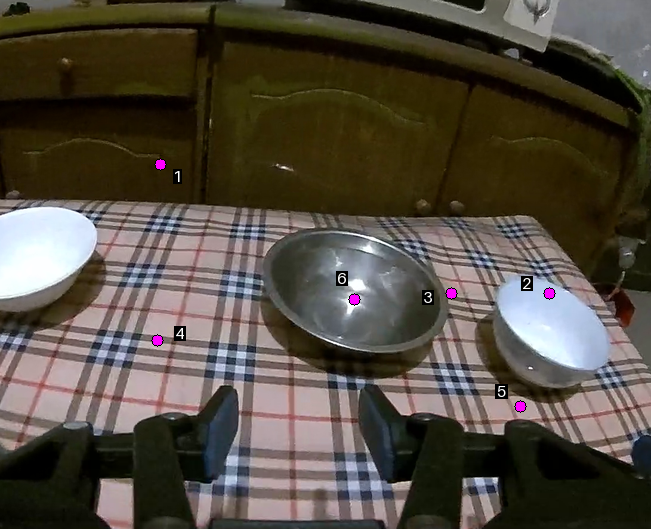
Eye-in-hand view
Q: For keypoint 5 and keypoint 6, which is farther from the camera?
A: Keypoint 6
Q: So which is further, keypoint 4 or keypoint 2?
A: Keypoint 2
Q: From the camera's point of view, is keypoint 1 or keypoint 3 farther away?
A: Keypoint 1
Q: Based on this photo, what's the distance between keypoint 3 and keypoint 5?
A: 15.9 centimetres
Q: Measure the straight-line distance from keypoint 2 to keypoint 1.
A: 58.1 centimetres
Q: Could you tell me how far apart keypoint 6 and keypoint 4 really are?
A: 19.5 centimetres
